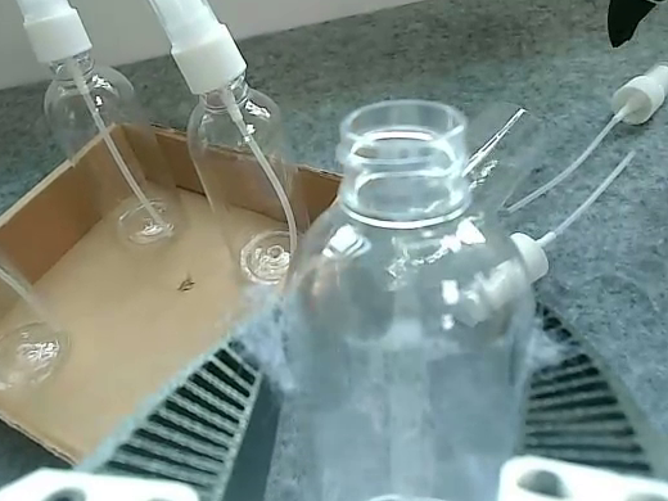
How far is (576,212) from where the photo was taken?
0.295 m

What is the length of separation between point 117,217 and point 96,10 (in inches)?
7.96

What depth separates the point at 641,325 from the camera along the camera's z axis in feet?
0.821

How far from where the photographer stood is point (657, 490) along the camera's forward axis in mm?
76

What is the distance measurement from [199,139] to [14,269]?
11.5cm

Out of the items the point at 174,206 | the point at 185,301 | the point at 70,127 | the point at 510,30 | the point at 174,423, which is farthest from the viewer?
the point at 510,30

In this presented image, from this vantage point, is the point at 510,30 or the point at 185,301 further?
the point at 510,30

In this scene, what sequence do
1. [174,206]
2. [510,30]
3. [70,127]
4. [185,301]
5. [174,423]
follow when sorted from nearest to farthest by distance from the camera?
[174,423], [70,127], [185,301], [174,206], [510,30]

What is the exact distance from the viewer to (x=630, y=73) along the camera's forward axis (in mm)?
363

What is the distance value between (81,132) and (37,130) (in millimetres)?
171

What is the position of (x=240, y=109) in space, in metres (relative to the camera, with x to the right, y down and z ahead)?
(-0.036, -0.055, 0.222)

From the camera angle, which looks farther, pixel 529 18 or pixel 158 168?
pixel 529 18

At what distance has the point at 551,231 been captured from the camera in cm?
28.8

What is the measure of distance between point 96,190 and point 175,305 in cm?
6.8

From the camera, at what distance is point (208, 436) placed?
0.314ft

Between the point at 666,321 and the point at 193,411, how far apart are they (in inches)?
8.73

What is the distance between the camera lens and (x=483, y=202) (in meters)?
0.306

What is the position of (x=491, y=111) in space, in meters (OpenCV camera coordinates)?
(0.096, -0.085, 0.355)

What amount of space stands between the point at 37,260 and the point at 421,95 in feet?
0.809

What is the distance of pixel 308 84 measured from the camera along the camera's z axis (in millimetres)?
396

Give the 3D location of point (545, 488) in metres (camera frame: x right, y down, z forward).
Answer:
(0.028, 0.031, 0.078)

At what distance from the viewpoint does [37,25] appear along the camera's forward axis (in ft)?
0.739

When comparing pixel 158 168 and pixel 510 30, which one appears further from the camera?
pixel 510 30
